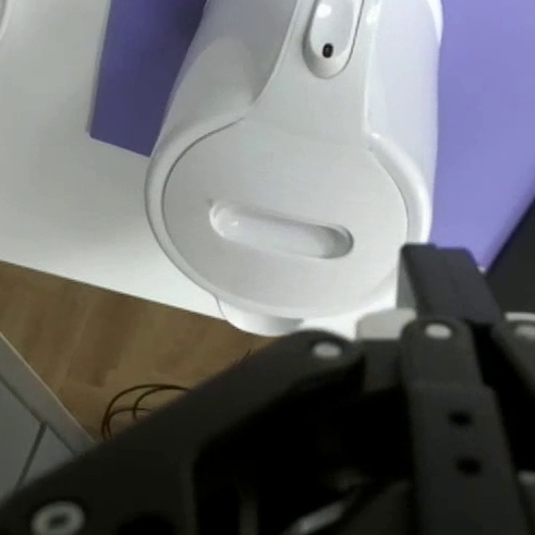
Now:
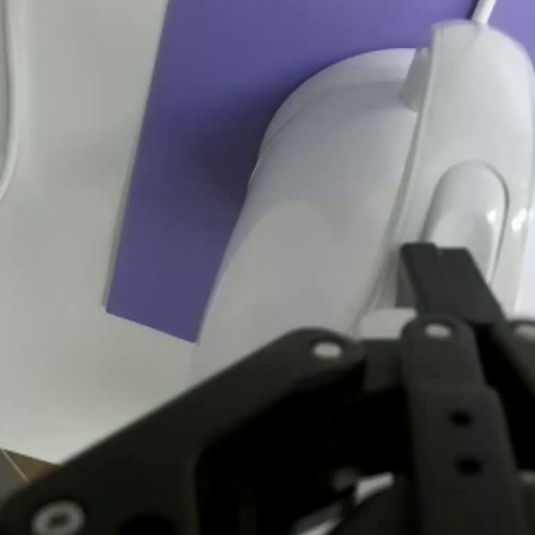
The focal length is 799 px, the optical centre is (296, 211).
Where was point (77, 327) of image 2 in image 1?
[67, 150]
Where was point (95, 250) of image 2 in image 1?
[80, 82]
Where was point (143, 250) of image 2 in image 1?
[119, 82]
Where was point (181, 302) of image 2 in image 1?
[143, 124]
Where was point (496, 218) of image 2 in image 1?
[356, 5]
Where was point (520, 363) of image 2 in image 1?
on the gripper
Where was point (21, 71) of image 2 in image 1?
out of view
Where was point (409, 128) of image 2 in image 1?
out of view
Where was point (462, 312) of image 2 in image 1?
on the gripper
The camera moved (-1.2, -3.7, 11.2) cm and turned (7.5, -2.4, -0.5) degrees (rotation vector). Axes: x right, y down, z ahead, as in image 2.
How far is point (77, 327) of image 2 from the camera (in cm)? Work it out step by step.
Match in image 1: (67, 150)
Lens distortion: small
Corrected for the turn = (67, 150) rotated by (-7.5, 2.4, 0.5) degrees = (103, 253)
Disparity in y = 253 − 327 = -74 px
Pixels from centre = 253 − 211 = 42 px
Depth = (focal length × move down − pixels from centre × move ahead) ÷ disparity = (799 × (-3.7) − 42 × 11.2) ÷ (-74) = (-2956.3 − 470.4) ÷ (-74) = -3426.7 ÷ (-74) = 46.3 cm
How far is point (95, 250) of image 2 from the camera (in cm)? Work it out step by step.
Match in image 1: (80, 82)
Lens distortion: small
Corrected for the turn = (80, 82) rotated by (-7.5, 2.4, 0.5) degrees = (119, 187)
Disparity in y = 187 − 250 = -63 px
Pixels from centre = 187 − 211 = -24 px
Depth = (focal length × move down − pixels from centre × move ahead) ÷ disparity = (799 × (-3.7) − (-24) × 11.2) ÷ (-63) = (-2956.3 − (-268.8)) ÷ (-63) = -2687.5 ÷ (-63) = 42.7 cm
